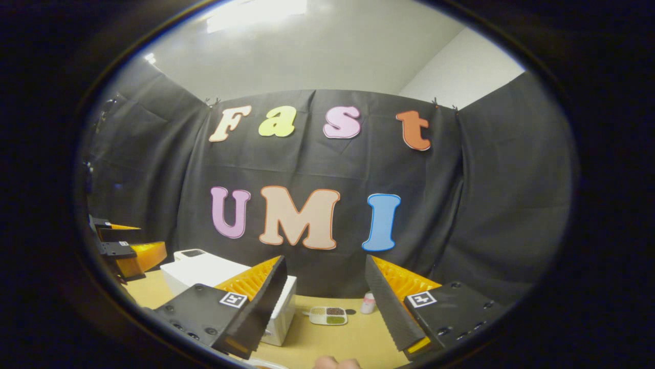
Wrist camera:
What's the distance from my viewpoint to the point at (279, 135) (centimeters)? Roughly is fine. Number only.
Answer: 76
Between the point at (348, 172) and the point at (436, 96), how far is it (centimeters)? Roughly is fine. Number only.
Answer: 108
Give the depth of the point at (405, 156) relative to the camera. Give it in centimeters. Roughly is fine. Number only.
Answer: 70
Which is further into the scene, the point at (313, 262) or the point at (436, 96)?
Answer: point at (436, 96)
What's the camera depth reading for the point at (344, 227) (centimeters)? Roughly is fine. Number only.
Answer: 68
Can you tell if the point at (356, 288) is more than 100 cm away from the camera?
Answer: Nope.
